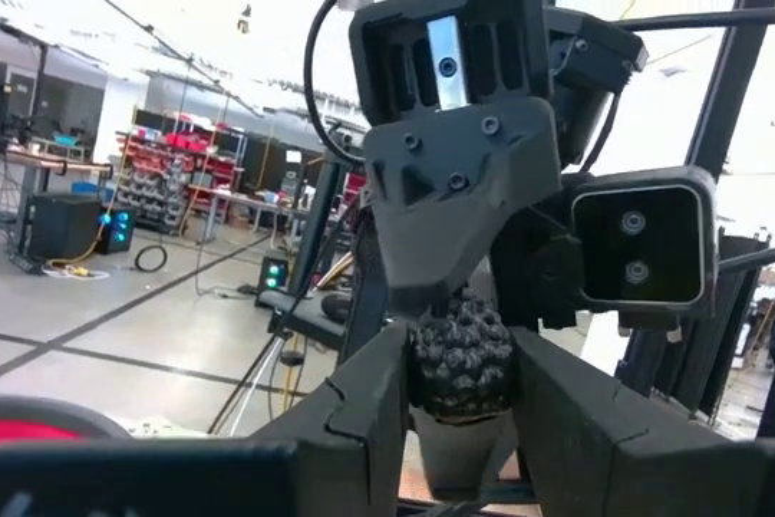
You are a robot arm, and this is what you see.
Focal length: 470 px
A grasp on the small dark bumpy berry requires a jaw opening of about 0.8 in.
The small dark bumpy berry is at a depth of 3.4 in.
